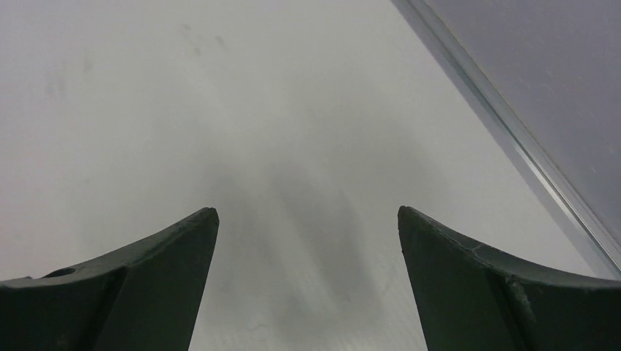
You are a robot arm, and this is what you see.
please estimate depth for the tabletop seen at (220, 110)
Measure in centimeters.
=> Approx. 21.8 centimeters
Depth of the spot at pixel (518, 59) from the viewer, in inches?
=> Approx. 11.0 inches
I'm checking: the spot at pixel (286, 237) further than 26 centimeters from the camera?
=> Nope
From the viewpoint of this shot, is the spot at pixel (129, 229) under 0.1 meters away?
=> Nope
